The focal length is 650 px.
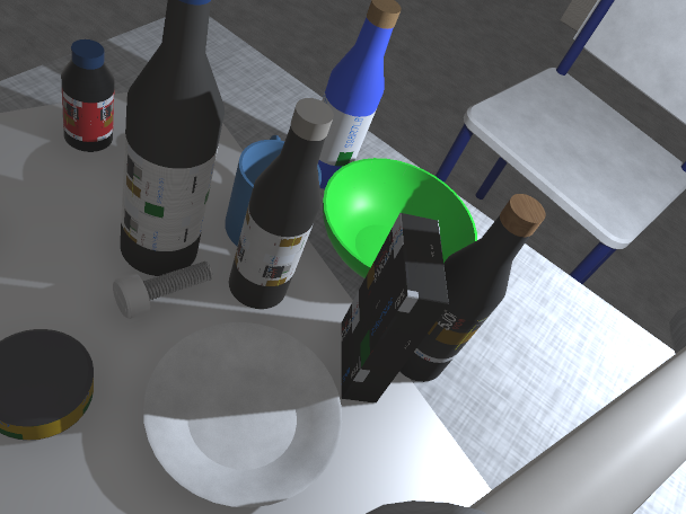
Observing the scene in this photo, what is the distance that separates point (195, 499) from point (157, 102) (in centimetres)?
31.3

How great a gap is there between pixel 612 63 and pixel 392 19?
3.582 ft

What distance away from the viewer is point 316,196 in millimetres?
553

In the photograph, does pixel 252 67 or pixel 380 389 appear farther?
pixel 252 67

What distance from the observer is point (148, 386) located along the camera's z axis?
1.785 ft

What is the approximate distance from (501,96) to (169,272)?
1053 millimetres

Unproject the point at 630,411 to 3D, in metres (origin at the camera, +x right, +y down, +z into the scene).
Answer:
(0.168, 0.091, 0.377)

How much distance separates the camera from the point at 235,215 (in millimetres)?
667

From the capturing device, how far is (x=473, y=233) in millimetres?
725

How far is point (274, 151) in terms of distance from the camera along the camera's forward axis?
2.239 feet

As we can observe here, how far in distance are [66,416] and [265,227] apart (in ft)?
0.712

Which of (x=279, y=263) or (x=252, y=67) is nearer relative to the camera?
(x=279, y=263)

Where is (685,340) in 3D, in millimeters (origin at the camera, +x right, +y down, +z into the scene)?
(258, 63, 486)

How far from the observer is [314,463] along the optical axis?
1.799 feet

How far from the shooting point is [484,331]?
2.360ft

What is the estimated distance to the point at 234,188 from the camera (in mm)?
658
